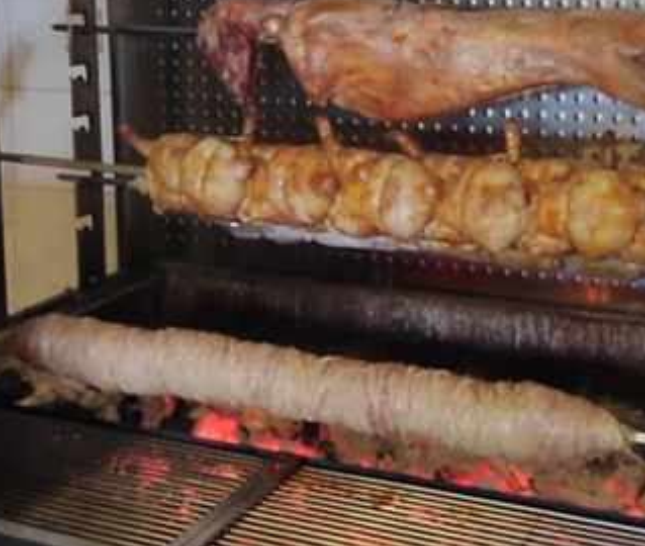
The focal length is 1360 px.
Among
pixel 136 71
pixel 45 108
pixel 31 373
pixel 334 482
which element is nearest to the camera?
pixel 334 482

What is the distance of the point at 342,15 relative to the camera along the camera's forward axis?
206 cm

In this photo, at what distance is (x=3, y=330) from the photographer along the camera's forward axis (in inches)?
83.1

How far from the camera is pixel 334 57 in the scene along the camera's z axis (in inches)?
80.8

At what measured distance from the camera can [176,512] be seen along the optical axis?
1.64 m

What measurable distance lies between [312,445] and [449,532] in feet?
1.67

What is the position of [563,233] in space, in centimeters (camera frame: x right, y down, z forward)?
(32, -5, 181)

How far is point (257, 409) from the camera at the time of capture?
195 centimetres

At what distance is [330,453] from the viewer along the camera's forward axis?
2046 mm

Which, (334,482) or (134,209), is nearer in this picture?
(334,482)

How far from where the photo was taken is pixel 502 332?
2232 mm

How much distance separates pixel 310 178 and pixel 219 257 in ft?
1.89

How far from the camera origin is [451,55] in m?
1.98

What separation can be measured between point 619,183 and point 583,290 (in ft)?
1.59

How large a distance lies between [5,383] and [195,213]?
0.39 meters

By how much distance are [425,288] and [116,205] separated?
62cm

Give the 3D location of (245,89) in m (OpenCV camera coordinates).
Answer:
(-0.12, -0.29, 2.19)

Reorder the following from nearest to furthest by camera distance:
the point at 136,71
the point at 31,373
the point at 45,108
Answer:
the point at 31,373 → the point at 136,71 → the point at 45,108

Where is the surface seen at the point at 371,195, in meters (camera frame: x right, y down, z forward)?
(0.07, -0.11, 1.94)

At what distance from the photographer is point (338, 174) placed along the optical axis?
1982mm

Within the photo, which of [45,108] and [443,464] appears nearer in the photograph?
[443,464]

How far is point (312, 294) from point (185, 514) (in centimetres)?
79

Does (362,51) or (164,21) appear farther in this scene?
(164,21)
